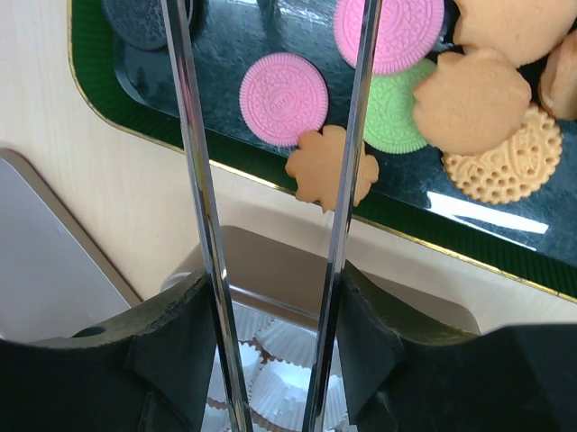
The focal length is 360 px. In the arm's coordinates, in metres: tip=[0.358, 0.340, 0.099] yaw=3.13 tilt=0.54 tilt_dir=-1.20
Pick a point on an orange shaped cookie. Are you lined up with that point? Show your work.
Orange shaped cookie: at (557, 85)
Going straight down, the gripper lands at: (305, 211)
Gap right in the picture ≈ 0.102 m
Gap up in the picture ≈ 0.069 m
Picture right, in the arm's axes = (cos(yaw), sin(yaw)) = (cos(3.13), sin(3.13)) = (-1.000, 0.012)
Picture up, in the arm's axes = (-sin(yaw), cos(yaw)) = (-0.012, -1.000)
Move = gap right × picture right + gap up × picture up = 0.102 × (-1.000, 0.012) + 0.069 × (-0.012, -1.000) = (-0.103, -0.068) m
Target = tip + move = (0.358, 0.340) + (-0.103, -0.068) = (0.255, 0.272) m
Distance to move = √((-0.103)² + (-0.068)²) = 0.123 m
Lined up (within 0.02 m)? 0.123 ≥ 0.02, so no
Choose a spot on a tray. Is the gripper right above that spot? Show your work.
Tray: at (124, 81)
Going straight down, the gripper lands at: (305, 211)
Gap right in the picture ≈ -0.099 m
Gap up in the picture ≈ 0.074 m
Picture right, in the arm's axes = (cos(yaw), sin(yaw)) = (cos(3.13), sin(3.13)) = (-1.000, 0.012)
Picture up, in the arm's axes = (-sin(yaw), cos(yaw)) = (-0.012, -1.000)
Move = gap right × picture right + gap up × picture up = -0.099 × (-1.000, 0.012) + 0.074 × (-0.012, -1.000) = (0.098, -0.075) m
Target = tip + move = (0.358, 0.340) + (0.098, -0.075) = (0.456, 0.265) m
Distance to move = √(0.098² + (-0.075)²) = 0.123 m
Lined up (within 0.02 m)? 0.123 ≥ 0.02, so no
